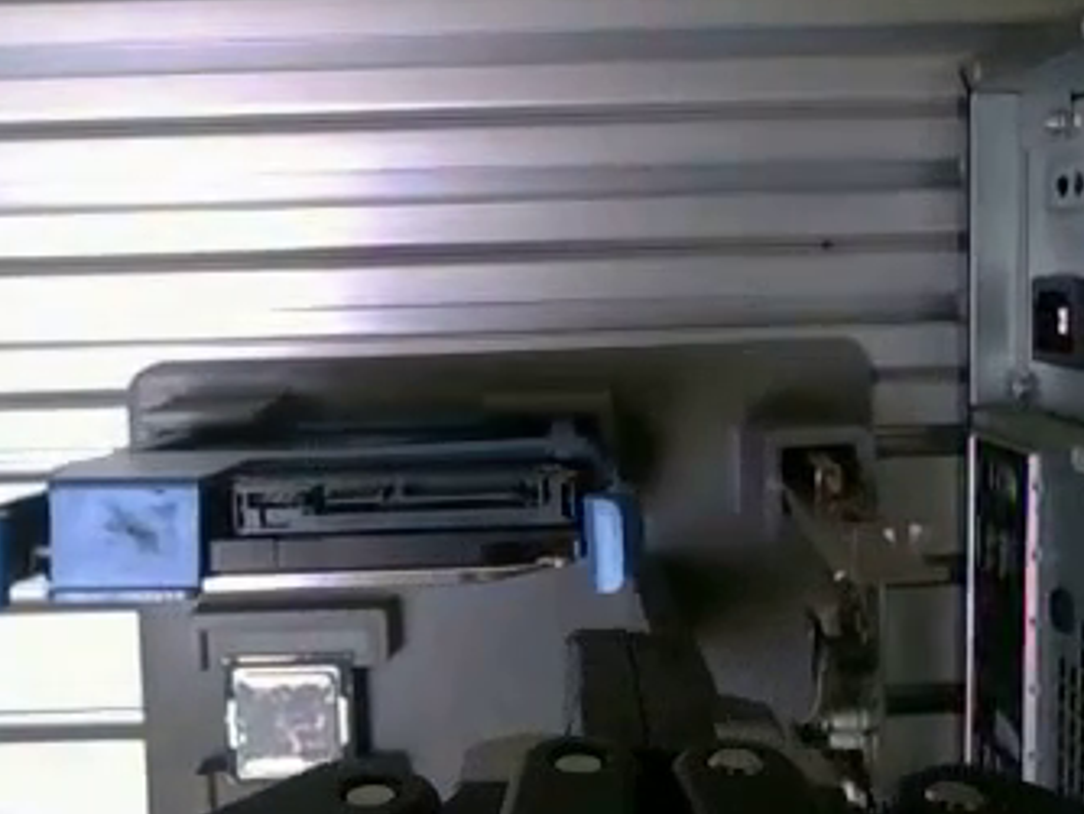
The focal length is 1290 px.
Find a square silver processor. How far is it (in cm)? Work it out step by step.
Position in the image: (287, 711)
Edge pixels: (228, 721), (352, 721)
Span in pixels = 352 - 228 = 124 px
True span ~ 3.5 cm
Distance = focal length * true span / span in pixels = 1290 * 3.5 / 124 = 36.4 cm
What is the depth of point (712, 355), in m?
0.376
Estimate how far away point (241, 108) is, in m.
0.375
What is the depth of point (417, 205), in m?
0.377
